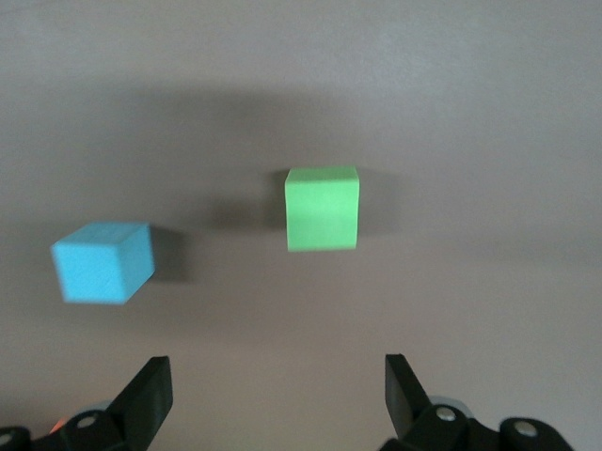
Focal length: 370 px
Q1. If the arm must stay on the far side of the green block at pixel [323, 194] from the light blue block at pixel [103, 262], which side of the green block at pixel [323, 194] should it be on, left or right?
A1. right

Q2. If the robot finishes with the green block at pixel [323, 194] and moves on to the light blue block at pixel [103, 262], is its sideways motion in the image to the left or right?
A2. left

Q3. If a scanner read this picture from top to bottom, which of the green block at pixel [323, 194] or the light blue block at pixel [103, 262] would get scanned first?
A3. the green block

